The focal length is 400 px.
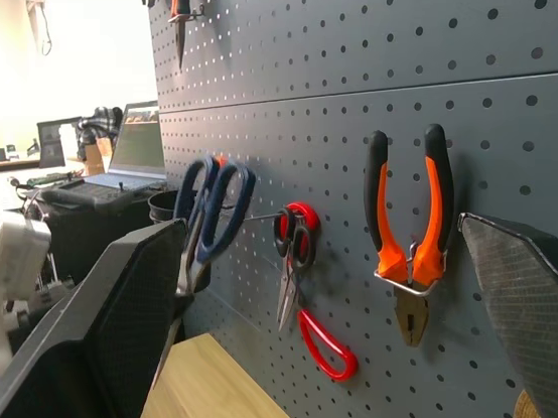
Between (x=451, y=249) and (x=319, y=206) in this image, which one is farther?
(x=319, y=206)

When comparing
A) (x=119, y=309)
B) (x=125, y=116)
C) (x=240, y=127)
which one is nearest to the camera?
(x=119, y=309)

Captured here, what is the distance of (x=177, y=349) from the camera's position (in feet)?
2.275

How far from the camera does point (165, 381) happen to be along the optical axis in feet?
2.001

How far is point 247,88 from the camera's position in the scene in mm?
443

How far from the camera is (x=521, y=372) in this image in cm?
8.1

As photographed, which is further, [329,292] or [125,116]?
[125,116]

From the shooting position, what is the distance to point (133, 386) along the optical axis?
7.4 cm

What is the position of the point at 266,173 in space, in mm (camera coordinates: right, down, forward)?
(-14, -39, 439)

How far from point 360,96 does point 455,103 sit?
8.2cm

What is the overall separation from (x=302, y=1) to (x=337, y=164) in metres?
0.145

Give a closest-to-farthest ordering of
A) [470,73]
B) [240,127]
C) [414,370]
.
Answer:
[470,73]
[414,370]
[240,127]

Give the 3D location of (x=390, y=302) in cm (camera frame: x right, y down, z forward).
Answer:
(8.7, 7.3, 30.9)

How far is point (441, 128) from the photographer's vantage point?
0.221 m

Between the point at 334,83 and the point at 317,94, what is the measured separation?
24 mm

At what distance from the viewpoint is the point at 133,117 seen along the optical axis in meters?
1.166

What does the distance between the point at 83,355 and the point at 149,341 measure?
19mm

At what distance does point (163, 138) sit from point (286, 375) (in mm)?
471

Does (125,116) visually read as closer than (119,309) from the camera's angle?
No

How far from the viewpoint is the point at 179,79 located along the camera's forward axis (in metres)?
0.619

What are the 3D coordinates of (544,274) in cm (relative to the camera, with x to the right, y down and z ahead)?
(4.9, 1.2, 7.1)

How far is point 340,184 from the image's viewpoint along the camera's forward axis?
33.6cm

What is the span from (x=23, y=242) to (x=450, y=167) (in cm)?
25.2
